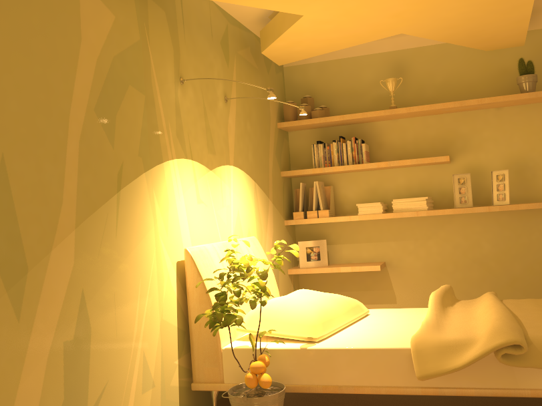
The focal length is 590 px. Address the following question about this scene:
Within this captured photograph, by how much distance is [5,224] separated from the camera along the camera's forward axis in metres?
1.94

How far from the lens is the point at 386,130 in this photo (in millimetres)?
4860

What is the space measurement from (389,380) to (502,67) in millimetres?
2931

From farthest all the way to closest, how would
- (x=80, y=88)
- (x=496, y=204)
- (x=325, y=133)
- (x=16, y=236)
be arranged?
(x=325, y=133), (x=496, y=204), (x=80, y=88), (x=16, y=236)

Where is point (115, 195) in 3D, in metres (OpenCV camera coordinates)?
(-0.66, -0.03, 2.56)

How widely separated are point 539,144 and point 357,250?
164cm

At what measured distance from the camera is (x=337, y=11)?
132 inches

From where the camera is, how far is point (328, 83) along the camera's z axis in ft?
16.4

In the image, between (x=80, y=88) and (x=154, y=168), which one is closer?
(x=80, y=88)

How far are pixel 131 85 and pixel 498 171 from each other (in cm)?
291

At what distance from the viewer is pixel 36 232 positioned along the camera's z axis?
2.08 metres

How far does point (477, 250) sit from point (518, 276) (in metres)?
0.36

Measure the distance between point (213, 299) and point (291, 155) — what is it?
234 cm

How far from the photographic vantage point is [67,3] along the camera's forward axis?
2337mm

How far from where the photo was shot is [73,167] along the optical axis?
230cm

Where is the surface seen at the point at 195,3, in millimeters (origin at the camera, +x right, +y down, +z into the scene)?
(-443, -1172, 3489)

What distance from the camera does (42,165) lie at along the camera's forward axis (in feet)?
7.00

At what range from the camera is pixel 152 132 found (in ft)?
9.51

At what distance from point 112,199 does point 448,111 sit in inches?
118

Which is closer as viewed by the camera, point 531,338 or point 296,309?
point 531,338

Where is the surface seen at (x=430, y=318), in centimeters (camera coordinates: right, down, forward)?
(78, 57, 290)

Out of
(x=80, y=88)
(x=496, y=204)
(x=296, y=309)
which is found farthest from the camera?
(x=496, y=204)
